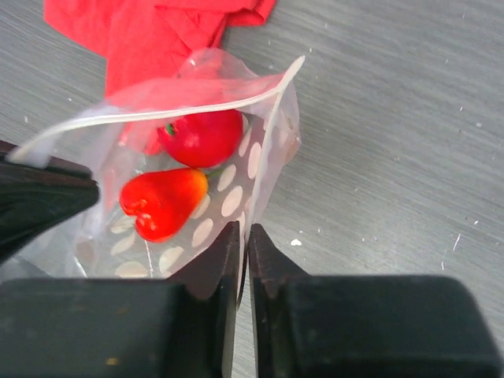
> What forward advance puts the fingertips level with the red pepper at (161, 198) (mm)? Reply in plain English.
83 millimetres more.
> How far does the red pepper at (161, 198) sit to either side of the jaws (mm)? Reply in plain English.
Around 71 millimetres to the left.
